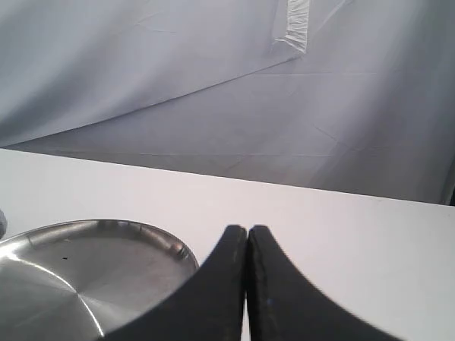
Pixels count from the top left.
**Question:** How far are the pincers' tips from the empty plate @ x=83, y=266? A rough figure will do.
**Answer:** Approximately 391 mm

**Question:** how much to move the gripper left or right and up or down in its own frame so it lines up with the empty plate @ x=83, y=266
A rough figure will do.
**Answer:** 187 mm to the left, 195 mm down

